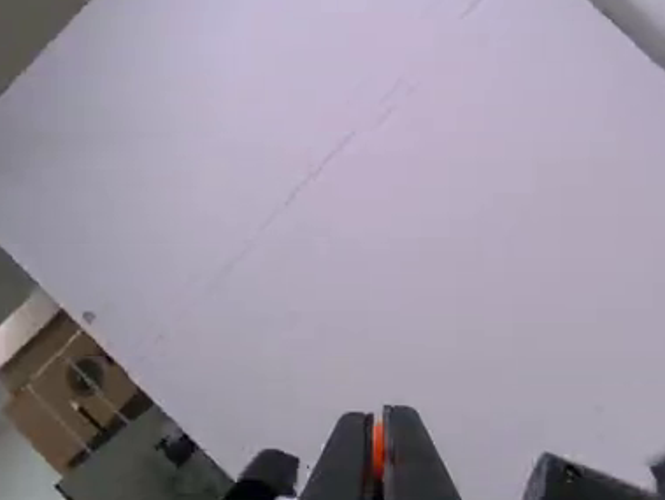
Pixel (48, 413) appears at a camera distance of 283 cm.
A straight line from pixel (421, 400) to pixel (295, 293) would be 21 cm long.
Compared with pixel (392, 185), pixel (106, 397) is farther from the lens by 193 cm.
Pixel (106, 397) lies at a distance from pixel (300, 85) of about 224 cm.
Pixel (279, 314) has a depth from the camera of 90 cm.
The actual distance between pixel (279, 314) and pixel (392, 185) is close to 22 cm.
